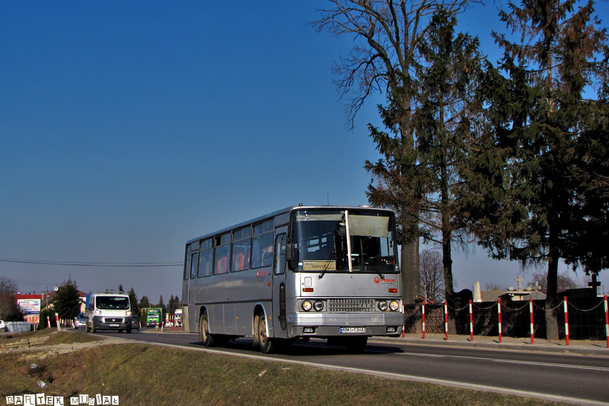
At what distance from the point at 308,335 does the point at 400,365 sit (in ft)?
7.55

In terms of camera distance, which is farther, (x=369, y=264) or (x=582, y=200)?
(x=582, y=200)

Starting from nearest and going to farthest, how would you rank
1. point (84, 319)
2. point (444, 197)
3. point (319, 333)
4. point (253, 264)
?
point (319, 333) → point (253, 264) → point (444, 197) → point (84, 319)

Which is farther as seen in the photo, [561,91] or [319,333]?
[561,91]

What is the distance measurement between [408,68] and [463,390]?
975 inches

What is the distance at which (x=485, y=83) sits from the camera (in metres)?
24.1

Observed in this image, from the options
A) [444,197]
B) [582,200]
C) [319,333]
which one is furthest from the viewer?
[444,197]

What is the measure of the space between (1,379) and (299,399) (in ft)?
40.8

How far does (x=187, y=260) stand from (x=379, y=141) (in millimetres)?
10983

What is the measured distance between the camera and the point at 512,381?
30.4 feet

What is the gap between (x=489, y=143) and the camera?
78.4 feet

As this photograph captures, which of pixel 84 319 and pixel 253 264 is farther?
pixel 84 319

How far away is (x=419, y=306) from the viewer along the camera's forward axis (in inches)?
1118

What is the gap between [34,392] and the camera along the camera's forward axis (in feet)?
53.1

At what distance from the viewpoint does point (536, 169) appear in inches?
870

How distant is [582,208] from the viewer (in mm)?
21375

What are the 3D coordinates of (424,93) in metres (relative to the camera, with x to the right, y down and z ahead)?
(5.14, -4.67, 28.02)

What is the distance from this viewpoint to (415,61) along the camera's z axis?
29.5 m

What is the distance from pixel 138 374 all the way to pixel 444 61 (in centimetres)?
1858

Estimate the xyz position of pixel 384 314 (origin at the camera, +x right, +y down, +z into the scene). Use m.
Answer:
(1.74, 2.43, 14.30)

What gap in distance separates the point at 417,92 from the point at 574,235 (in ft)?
32.0

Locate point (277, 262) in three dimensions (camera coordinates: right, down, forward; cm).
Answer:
(-60, 135, 1478)

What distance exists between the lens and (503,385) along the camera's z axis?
880 cm
